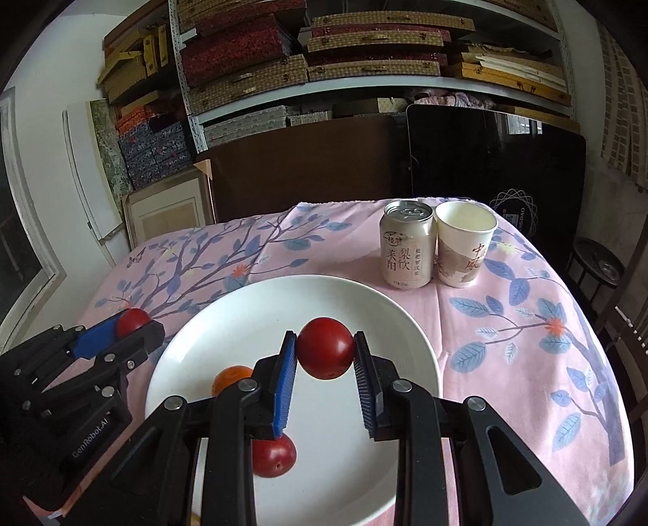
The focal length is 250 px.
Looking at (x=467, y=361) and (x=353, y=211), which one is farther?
(x=353, y=211)

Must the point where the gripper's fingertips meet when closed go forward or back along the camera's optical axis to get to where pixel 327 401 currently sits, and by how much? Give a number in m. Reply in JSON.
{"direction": "forward", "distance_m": 0.060}

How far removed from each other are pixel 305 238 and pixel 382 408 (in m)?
0.35

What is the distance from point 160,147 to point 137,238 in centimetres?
52.7

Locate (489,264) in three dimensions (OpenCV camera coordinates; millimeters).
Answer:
(215, -15, 276)

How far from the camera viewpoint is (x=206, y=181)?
975 mm

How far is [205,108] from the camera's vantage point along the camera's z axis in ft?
2.69

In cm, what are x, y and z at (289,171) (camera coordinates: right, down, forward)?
(-15.1, -43.9, 97.6)

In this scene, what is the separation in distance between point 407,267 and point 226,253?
0.30 m

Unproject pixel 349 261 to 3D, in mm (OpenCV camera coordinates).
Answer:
(32, -20, 340)

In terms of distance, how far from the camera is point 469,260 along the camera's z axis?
0.23 m

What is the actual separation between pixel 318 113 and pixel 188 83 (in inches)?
23.89

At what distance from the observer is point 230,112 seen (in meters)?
0.85

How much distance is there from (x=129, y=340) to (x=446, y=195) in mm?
1029

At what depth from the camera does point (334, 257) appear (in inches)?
13.78

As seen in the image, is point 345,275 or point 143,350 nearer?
point 143,350

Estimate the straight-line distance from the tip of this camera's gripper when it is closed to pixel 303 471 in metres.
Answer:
0.11

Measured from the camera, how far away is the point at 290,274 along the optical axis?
33.8 cm

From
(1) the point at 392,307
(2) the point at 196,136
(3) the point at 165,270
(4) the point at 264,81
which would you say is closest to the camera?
(1) the point at 392,307

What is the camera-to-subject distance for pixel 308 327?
11.7 cm

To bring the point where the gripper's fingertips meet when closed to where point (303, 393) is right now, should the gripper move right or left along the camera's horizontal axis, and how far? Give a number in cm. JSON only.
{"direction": "left", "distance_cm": 2.1}

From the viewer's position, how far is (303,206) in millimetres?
500

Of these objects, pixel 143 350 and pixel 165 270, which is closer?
pixel 143 350

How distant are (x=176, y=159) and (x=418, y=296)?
1339 mm

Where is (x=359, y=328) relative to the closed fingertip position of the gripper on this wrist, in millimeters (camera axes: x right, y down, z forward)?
(32, 15, 108)

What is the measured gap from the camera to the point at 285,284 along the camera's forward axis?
0.28m

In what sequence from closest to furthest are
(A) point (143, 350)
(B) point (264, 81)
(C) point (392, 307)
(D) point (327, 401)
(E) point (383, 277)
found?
1. (A) point (143, 350)
2. (D) point (327, 401)
3. (C) point (392, 307)
4. (E) point (383, 277)
5. (B) point (264, 81)
